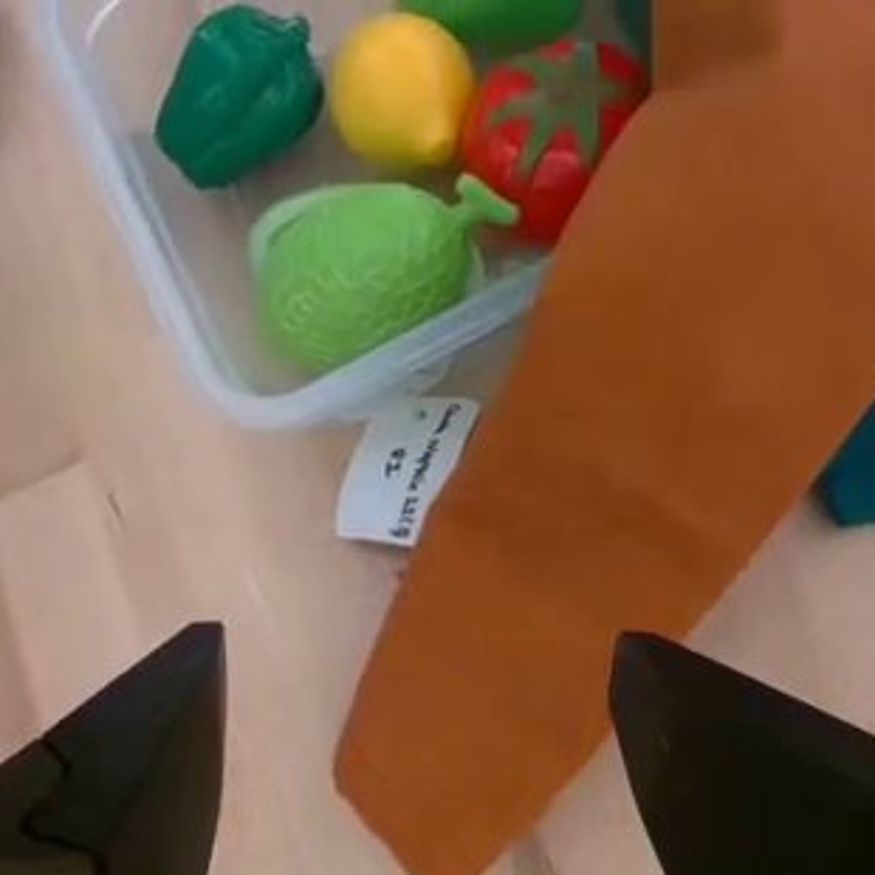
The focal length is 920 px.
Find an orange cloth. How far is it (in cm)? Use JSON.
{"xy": [803, 176], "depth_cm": 18.9}
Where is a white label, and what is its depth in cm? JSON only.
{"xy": [416, 436], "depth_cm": 27.4}
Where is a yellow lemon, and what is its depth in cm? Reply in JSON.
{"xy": [402, 77], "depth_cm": 25.9}
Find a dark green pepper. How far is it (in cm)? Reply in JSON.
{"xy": [246, 94], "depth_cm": 27.6}
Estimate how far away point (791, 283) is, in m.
0.195
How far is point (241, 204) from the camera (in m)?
0.315
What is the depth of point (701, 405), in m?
0.204
